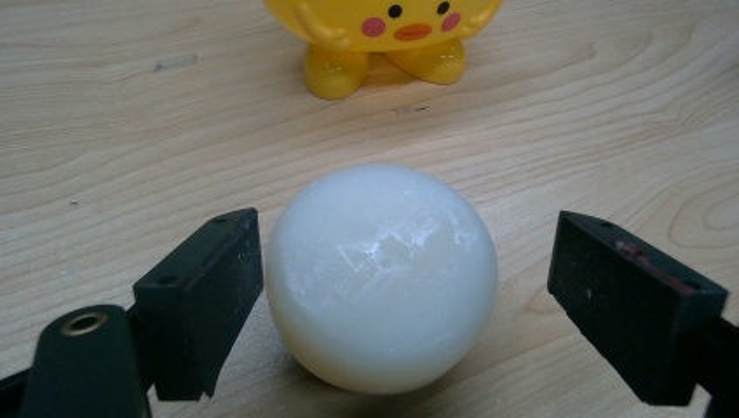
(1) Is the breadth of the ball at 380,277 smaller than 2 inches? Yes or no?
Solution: no
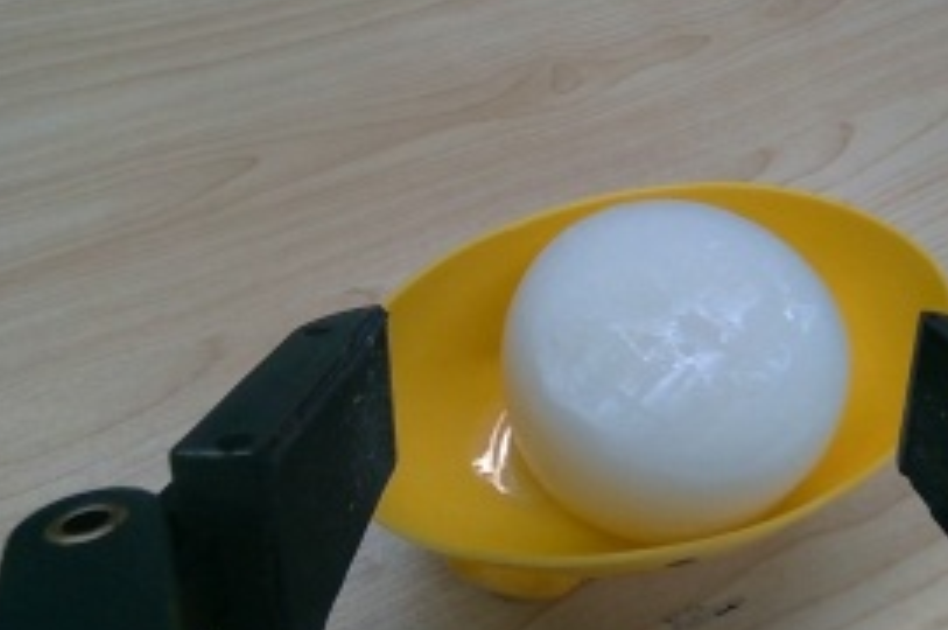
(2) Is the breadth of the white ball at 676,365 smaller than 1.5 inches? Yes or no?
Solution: no
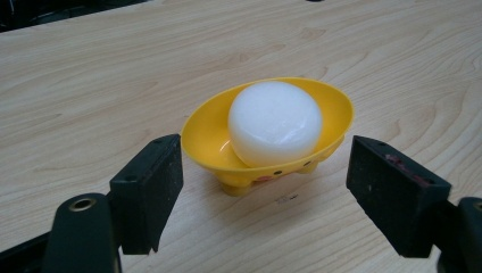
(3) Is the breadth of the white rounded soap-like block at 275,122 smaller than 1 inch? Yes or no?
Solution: no
